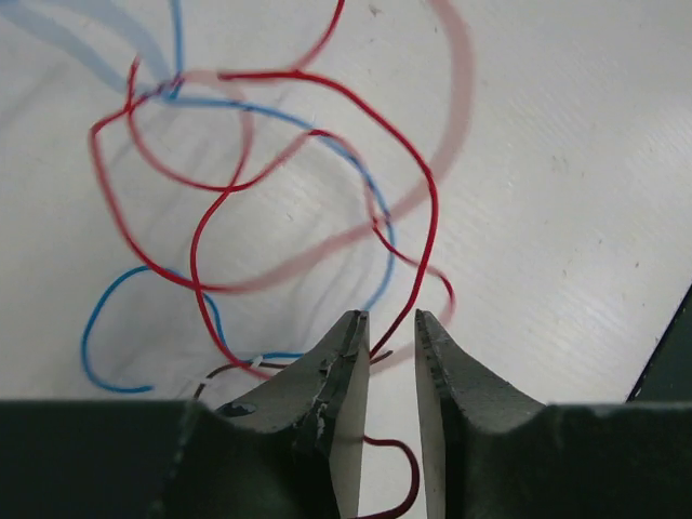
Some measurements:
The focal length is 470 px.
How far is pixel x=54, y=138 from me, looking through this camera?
18.4 cm
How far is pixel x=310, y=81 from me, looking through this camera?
20.1 cm
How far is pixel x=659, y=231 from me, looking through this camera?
24.6 cm
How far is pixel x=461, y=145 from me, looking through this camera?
21.7 cm
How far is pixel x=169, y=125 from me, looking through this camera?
19.1 cm
